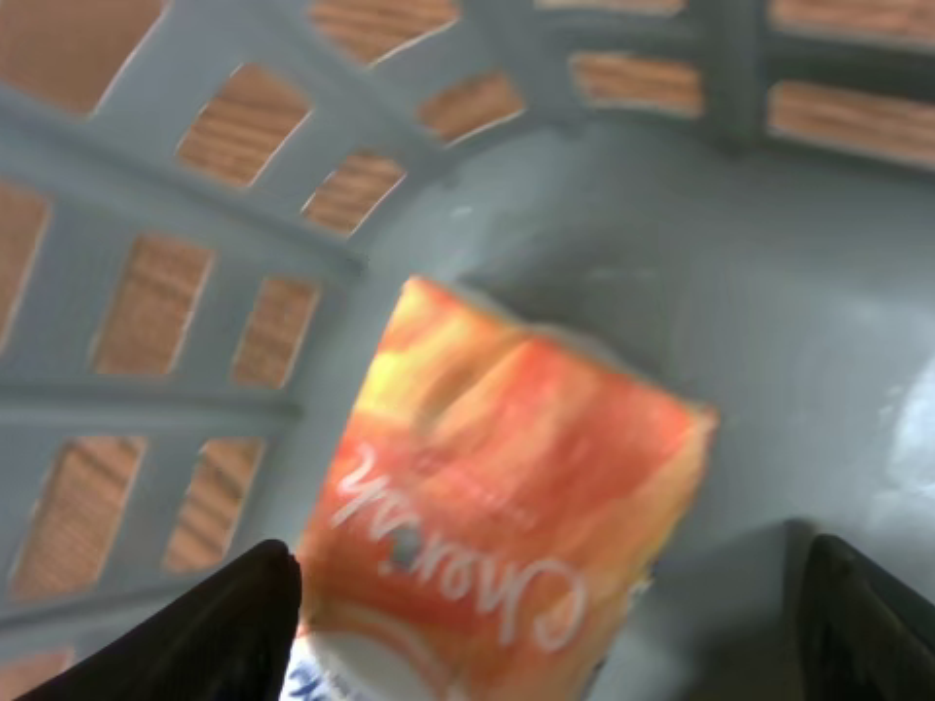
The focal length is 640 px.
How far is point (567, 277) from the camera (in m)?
0.116
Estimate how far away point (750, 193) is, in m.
0.100
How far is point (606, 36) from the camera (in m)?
0.079
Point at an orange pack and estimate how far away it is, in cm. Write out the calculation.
Pixel: (515, 476)
Endpoints: (335, 458), (628, 593)
Size in pixels = √((628 − 335)² + (593 − 458)²) = 323 px
True size ≈ 4.8 cm
Distance = focal length × true size / size in pixels = 640 × 4.8 / 323 = 9.5 cm
